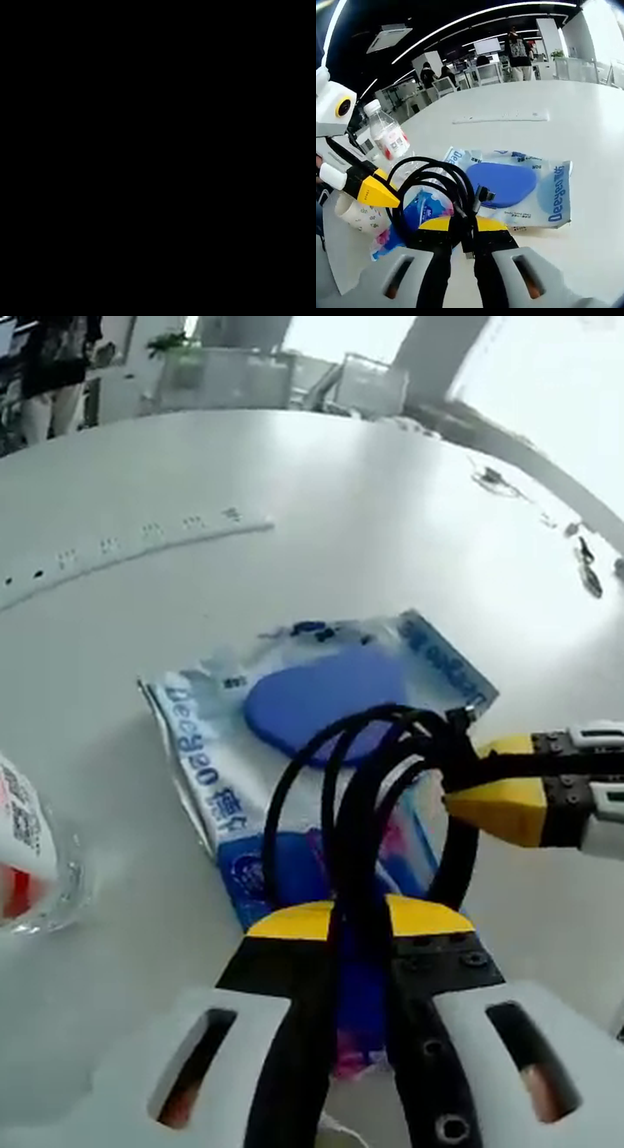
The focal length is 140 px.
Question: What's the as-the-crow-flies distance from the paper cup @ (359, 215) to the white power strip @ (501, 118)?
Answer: Roughly 386 mm.

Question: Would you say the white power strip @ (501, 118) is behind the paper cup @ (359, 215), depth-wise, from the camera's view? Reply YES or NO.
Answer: YES

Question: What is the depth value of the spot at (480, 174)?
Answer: About 204 mm.

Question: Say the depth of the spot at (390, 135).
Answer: It's roughly 203 mm from the lens.

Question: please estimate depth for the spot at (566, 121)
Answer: Roughly 265 mm from the viewpoint.

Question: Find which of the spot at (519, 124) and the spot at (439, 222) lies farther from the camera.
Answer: the spot at (519, 124)

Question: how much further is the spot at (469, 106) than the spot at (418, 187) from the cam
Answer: Around 305 mm deeper.

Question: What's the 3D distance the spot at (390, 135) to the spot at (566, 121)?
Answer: ~384 mm

